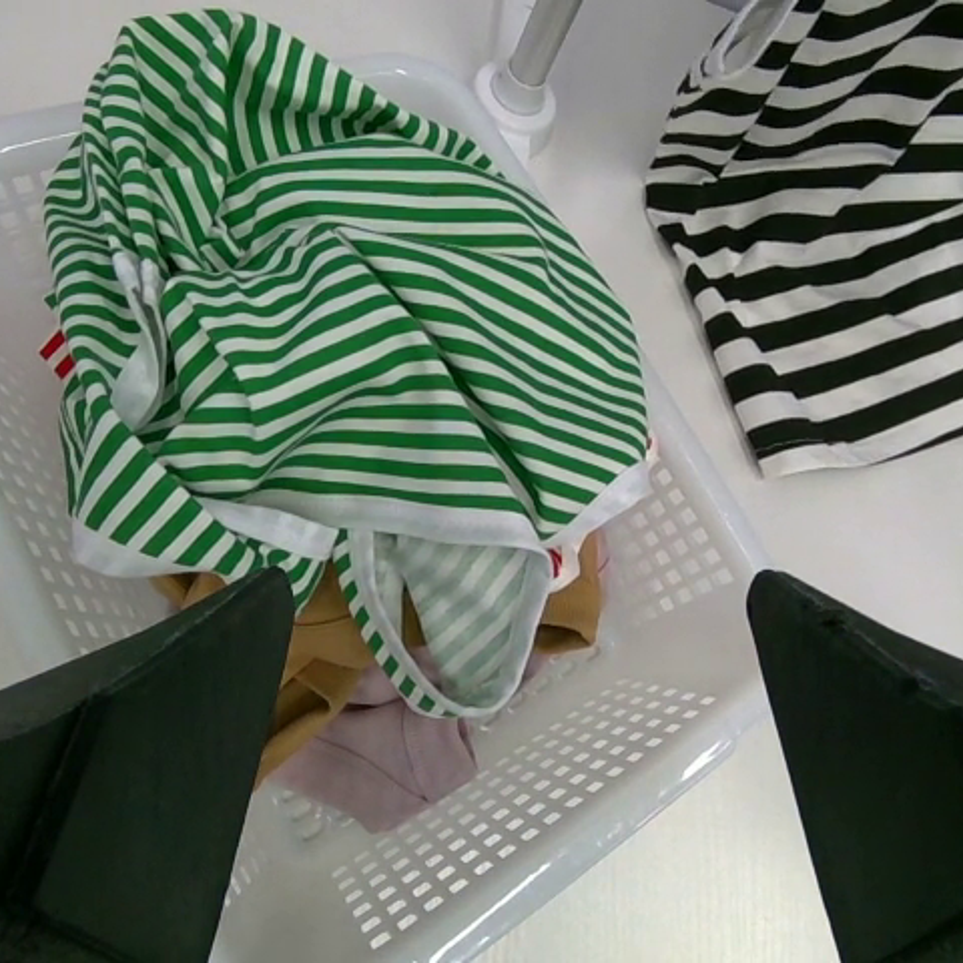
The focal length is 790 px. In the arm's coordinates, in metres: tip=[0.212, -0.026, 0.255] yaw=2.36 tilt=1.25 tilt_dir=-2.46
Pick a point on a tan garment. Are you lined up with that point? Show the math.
Tan garment: at (326, 661)
Going straight down, the gripper lands at: (408, 680)
Gap right in the image ≈ -0.027 m
Gap up in the image ≈ 0.011 m
Image right, in the arm's axes = (cos(yaw), sin(yaw)) = (cos(2.36), sin(2.36)) = (-0.710, 0.704)
Image up, in the arm's axes = (-sin(yaw), cos(yaw)) = (-0.704, -0.710)
Move = gap right * image right + gap up * image up = -0.027 * (-0.710, 0.704) + 0.011 * (-0.704, -0.710) = (0.011, -0.027) m
Target = tip + move = (0.212, -0.026) + (0.011, -0.027) = (0.223, -0.053) m
Distance to move = sqrt(0.011^2 + (-0.027)^2) = 0.029 m
Lined up (within 0.02 m)? 0.029 >= 0.02, so no
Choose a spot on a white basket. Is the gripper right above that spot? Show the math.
White basket: at (610, 733)
Going straight down, the gripper lands at: (408, 680)
Gap right in the image ≈ 0.095 m
Gap up in the image ≈ -0.012 m
Image right, in the arm's axes = (cos(yaw), sin(yaw)) = (cos(2.36), sin(2.36)) = (-0.710, 0.704)
Image up, in the arm's axes = (-sin(yaw), cos(yaw)) = (-0.704, -0.710)
Move = gap right * image right + gap up * image up = 0.095 * (-0.710, 0.704) + (-0.012) * (-0.704, -0.710) = (-0.059, 0.075) m
Target = tip + move = (0.212, -0.026) + (-0.059, 0.075) = (0.153, 0.049) m
Distance to move = sqrt((-0.059)^2 + 0.075^2) = 0.095 m
Lined up (within 0.02 m)? 0.095 >= 0.02, so no
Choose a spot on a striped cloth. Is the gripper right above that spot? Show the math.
Striped cloth: at (354, 356)
Going straight down, the gripper lands at: (408, 680)
Gap right in the image ≈ -0.032 m
Gap up in the image ≈ 0.093 m
Image right, in the arm's axes = (cos(yaw), sin(yaw)) = (cos(2.36), sin(2.36)) = (-0.710, 0.704)
Image up, in the arm's axes = (-sin(yaw), cos(yaw)) = (-0.704, -0.710)
Move = gap right * image right + gap up * image up = -0.032 * (-0.710, 0.704) + 0.093 * (-0.704, -0.710) = (-0.043, -0.089) m
Target = tip + move = (0.212, -0.026) + (-0.043, -0.089) = (0.169, -0.115) m
Distance to move = sqrt((-0.043)^2 + (-0.089)^2) = 0.099 m
Lined up (within 0.02 m)? 0.099 >= 0.02, so no
